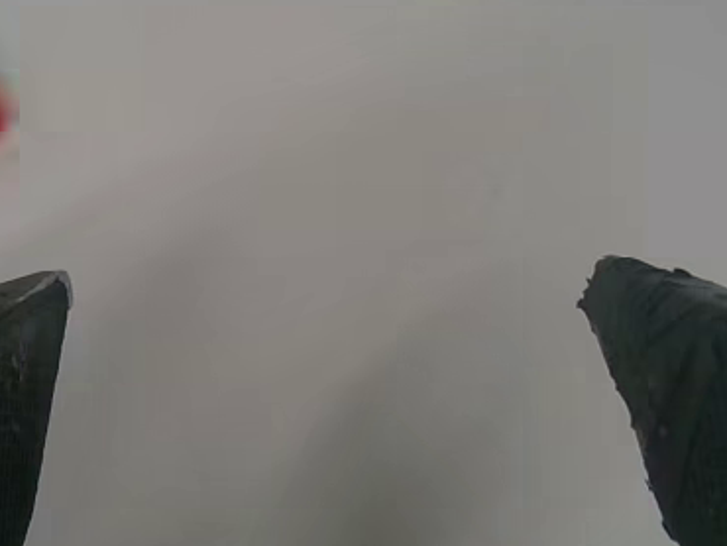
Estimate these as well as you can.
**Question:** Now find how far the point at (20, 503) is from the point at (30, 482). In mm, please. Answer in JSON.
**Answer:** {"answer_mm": 3}

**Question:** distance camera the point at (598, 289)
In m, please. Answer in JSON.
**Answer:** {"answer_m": 0.11}

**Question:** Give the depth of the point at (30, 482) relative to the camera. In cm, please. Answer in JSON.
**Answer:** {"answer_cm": 8}

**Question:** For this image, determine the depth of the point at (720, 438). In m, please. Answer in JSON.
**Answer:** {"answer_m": 0.08}

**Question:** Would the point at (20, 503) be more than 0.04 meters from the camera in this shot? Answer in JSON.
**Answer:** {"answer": true}

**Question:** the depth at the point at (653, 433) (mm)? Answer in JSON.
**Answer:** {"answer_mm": 92}

